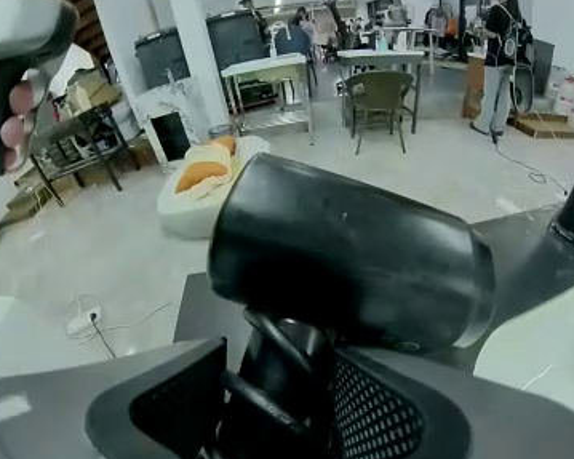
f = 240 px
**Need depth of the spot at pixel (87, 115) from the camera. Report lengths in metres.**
1.834 m from the camera.

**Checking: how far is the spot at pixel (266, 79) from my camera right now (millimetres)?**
I'd estimate 1941 mm.

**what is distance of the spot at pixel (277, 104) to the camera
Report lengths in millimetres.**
The camera is 2549 mm from the spot at pixel (277, 104).

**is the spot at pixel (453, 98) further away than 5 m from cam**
no

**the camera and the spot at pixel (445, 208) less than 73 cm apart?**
no

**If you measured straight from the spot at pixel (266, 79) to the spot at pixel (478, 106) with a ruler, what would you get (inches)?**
~95.7 in

